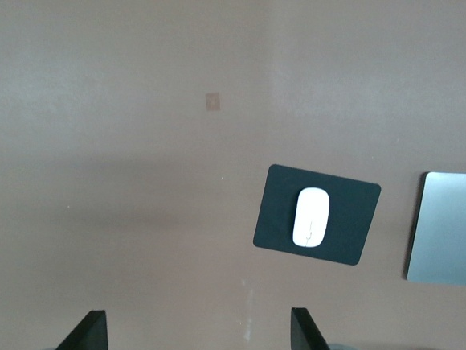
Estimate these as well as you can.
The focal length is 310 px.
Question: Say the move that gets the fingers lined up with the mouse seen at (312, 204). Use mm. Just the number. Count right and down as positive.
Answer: (178, -12)

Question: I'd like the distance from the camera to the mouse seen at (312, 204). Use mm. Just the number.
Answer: 567

